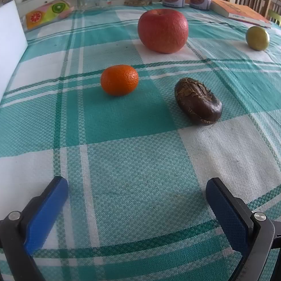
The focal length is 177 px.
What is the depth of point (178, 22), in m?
0.18
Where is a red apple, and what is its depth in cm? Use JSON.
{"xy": [162, 30], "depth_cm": 18.1}
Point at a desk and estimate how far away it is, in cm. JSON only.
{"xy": [138, 169], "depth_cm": 12.1}
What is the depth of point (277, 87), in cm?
18.7
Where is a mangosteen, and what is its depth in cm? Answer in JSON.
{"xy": [198, 101], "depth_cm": 12.8}
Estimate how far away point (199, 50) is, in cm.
22.7
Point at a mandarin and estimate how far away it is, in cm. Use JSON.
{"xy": [120, 80], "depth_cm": 15.0}
